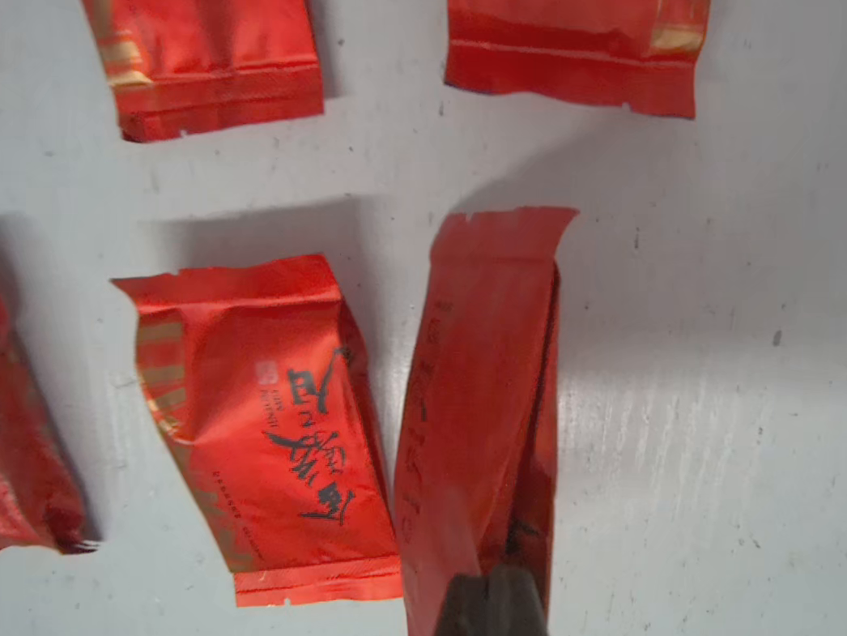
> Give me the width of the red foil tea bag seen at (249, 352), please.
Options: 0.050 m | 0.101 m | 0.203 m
0.050 m
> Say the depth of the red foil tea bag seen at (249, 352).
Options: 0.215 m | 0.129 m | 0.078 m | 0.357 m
0.129 m
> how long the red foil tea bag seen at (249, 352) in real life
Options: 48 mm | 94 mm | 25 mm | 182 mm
94 mm
